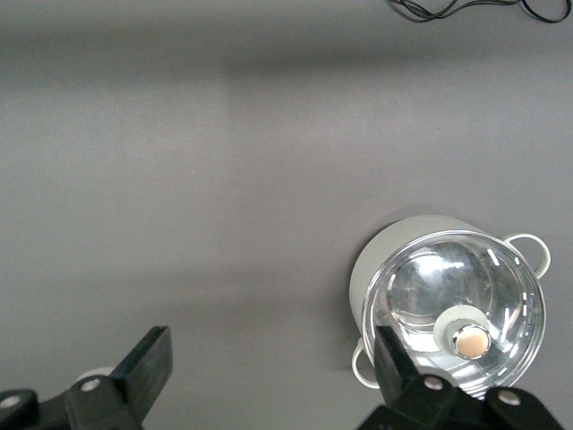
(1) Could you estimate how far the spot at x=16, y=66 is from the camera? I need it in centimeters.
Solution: approx. 56.8 cm
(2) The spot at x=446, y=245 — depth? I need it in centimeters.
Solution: approx. 51.5 cm
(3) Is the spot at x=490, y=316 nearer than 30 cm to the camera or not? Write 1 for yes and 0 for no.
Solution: 0
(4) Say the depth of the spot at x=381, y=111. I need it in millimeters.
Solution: approx. 553 mm
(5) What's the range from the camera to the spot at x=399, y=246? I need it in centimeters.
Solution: approx. 45.1 cm
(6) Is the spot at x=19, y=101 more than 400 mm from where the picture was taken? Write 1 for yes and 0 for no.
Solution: 1
